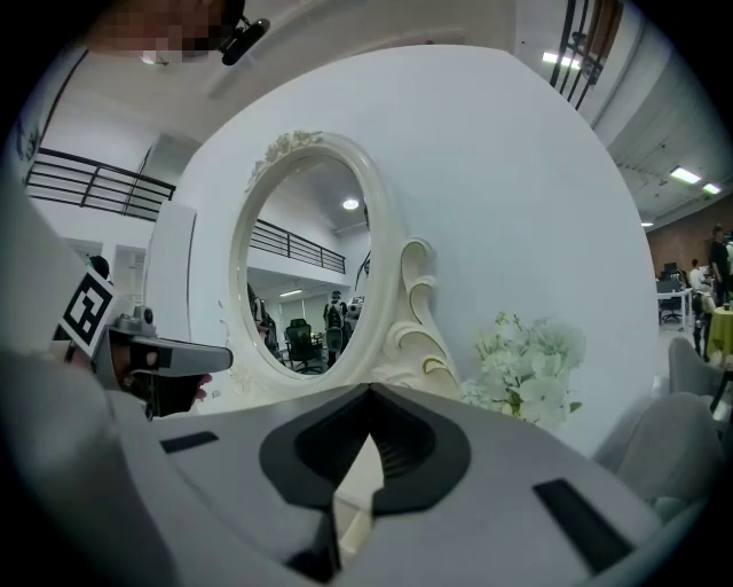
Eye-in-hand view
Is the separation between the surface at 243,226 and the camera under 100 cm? yes
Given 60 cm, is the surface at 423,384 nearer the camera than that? yes
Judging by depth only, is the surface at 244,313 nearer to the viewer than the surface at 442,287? no
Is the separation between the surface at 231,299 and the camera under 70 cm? yes
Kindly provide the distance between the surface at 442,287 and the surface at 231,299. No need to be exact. 55 cm
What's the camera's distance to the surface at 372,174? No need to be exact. 27 cm
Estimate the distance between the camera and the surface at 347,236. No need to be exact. 34 cm
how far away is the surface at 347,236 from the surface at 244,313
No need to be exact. 38 cm
